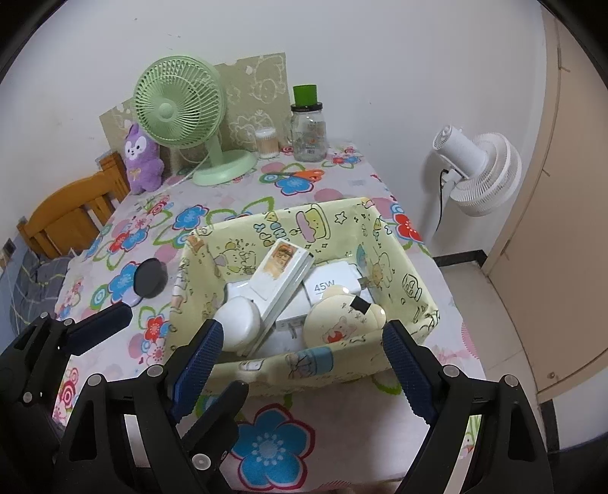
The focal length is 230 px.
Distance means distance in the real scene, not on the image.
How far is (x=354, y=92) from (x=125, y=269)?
0.692m

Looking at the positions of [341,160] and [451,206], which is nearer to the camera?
[341,160]

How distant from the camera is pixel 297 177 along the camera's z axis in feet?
1.557

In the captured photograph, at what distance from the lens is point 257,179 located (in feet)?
1.603

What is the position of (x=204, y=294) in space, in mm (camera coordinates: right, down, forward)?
(-97, 34, 218)

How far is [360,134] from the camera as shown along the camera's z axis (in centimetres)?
61.0

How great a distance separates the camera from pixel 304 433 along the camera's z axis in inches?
6.81

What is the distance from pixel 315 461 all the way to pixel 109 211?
94.4 centimetres

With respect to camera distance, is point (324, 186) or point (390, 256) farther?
point (324, 186)

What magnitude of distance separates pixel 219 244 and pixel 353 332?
16.3 cm

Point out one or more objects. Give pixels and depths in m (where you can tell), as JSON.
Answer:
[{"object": "green cap", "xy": [306, 95], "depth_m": 0.411}, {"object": "wooden chair", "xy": [72, 216]}, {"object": "white fan", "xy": [478, 167], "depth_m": 0.479}, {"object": "orange label", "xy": [279, 259], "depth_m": 0.226}, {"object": "black round lid", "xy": [151, 281], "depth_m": 0.294}, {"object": "purple plush toy", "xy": [142, 159], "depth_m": 0.485}]

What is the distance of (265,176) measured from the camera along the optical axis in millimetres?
497

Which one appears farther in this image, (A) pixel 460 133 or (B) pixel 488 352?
(B) pixel 488 352

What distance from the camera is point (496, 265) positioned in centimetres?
96.6

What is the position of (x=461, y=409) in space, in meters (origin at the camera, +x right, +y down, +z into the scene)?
(0.049, 0.046, 0.049)

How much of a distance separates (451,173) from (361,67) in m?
0.393

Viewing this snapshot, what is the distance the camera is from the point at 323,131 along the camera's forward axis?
18.98 inches

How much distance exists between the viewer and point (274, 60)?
1.423ft
